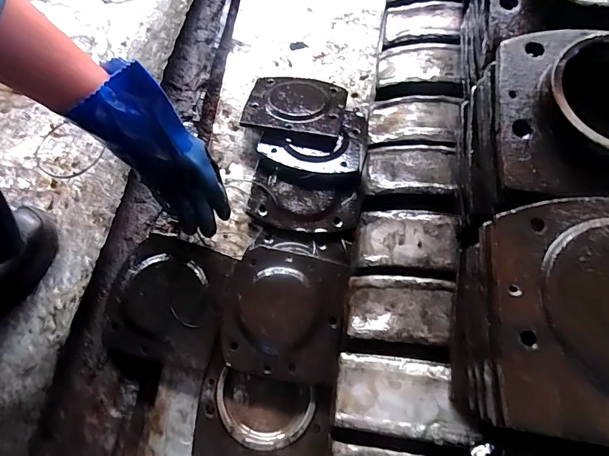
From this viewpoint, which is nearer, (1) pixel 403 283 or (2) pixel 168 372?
(1) pixel 403 283

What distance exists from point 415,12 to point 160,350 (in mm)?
549

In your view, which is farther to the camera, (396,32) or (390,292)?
(396,32)

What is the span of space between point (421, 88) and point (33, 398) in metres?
0.581

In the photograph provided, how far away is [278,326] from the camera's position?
0.527m

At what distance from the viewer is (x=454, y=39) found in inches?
21.20

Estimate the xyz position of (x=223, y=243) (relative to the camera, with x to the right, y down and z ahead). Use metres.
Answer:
(-0.117, 0.021, 0.604)

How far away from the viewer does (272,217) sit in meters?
0.610

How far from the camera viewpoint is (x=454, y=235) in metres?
0.429

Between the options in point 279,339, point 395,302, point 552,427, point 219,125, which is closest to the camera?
point 552,427

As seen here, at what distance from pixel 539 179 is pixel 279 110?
0.431 metres

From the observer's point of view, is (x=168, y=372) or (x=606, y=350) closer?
(x=606, y=350)

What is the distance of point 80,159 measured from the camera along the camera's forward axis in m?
0.652

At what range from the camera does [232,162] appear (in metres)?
0.652

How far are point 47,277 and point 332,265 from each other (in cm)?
38.3

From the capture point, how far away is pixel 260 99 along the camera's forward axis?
67.8 centimetres

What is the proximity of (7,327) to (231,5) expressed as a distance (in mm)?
699

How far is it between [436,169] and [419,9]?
262 millimetres

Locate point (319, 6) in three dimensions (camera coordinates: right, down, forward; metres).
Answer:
(0.030, -0.459, 0.851)

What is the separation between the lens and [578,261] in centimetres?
28.4

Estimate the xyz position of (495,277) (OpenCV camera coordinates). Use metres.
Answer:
(0.125, 0.032, 0.291)

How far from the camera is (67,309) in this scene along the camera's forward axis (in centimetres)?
53.1

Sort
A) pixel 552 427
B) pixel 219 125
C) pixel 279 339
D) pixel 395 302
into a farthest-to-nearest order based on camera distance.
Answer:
pixel 219 125 → pixel 279 339 → pixel 395 302 → pixel 552 427
